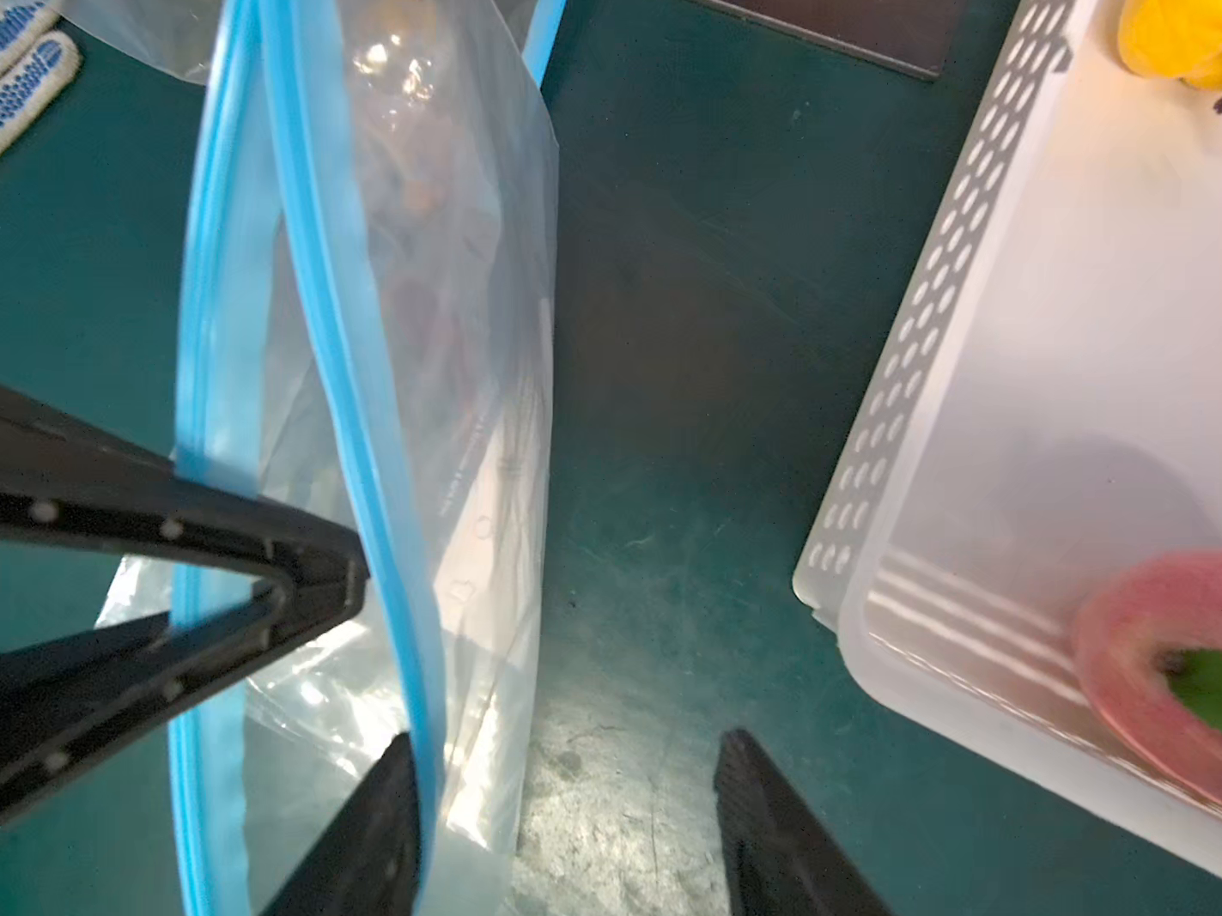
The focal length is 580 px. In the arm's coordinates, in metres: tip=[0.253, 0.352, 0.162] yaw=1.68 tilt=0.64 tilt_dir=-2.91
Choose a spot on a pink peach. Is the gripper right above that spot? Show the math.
Pink peach: at (1179, 610)
Spot straight below the gripper: (596, 642)
Error right in the picture ~ 0.196 m
Error up in the picture ~ 0.017 m
Picture right, in the arm's axes = (cos(yaw), sin(yaw)) = (cos(1.68), sin(1.68)) = (-0.109, 0.994)
Picture up, in the arm's axes = (-sin(yaw), cos(yaw)) = (-0.994, -0.109)
Move = error right * picture right + error up * picture up = 0.196 * (-0.109, 0.994) + 0.017 * (-0.994, -0.109) = (-0.038, 0.193) m
New position = tip + move = (0.253, 0.352) + (-0.038, 0.193) = (0.215, 0.545) m
Distance to move = sqrt((-0.038)**2 + 0.193**2) = 0.197 m
Lined up (within 0.02 m)? 0.197 >= 0.02, so no
